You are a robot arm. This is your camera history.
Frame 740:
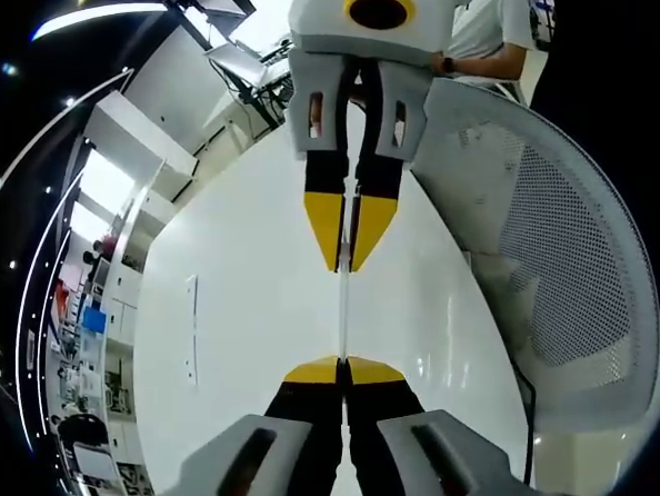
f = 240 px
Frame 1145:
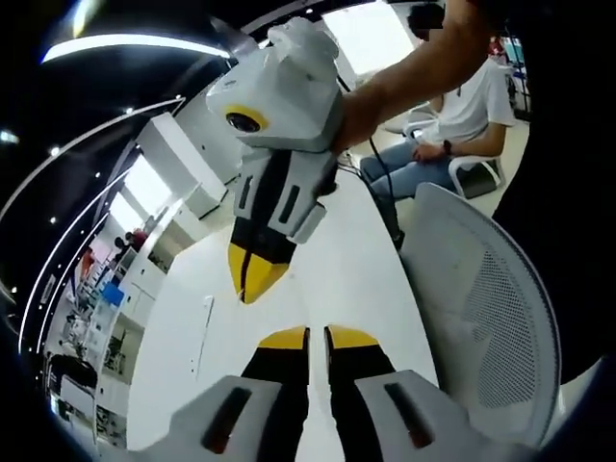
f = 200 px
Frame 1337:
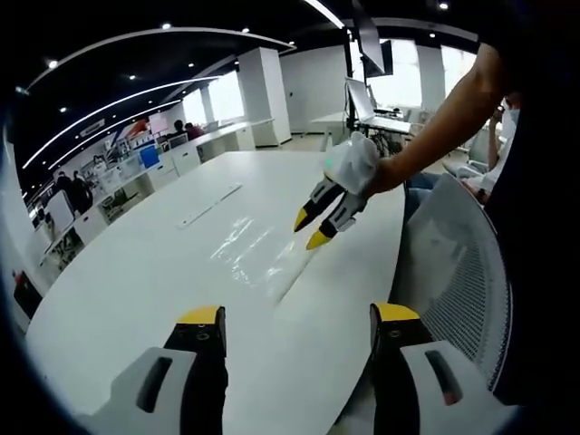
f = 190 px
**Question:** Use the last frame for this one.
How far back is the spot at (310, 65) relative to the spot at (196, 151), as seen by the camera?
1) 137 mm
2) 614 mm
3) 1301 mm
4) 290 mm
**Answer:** 3)

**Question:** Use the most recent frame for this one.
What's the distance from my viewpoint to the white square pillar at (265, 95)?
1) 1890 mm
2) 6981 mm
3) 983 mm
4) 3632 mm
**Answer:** 4)

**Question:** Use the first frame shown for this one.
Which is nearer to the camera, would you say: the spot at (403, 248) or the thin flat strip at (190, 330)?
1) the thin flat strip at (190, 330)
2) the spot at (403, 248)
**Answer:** 2)

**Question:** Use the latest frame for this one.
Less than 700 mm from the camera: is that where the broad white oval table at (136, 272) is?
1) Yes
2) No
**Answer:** 1)

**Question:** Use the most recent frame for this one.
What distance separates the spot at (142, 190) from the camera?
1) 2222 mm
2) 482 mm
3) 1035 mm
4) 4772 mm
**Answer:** 1)

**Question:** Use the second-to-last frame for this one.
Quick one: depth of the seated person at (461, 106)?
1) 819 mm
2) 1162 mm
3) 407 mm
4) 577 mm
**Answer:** 4)

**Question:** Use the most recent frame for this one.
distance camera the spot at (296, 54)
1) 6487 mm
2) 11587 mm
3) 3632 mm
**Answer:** 3)

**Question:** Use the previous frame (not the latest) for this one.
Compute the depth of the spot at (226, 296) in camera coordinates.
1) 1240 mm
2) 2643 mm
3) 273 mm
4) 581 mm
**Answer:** 4)

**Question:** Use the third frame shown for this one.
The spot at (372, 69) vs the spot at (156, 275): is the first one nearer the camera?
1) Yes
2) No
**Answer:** 2)

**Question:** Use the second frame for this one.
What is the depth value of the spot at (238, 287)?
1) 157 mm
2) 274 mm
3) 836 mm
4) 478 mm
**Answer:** 1)

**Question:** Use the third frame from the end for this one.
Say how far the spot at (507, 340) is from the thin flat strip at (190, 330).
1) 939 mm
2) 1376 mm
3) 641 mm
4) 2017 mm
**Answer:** 3)

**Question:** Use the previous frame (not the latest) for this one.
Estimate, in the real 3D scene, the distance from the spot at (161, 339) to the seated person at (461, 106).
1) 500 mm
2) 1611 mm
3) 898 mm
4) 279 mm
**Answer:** 2)

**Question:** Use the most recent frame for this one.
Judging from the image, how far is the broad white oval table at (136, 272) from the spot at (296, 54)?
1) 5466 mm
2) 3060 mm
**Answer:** 1)

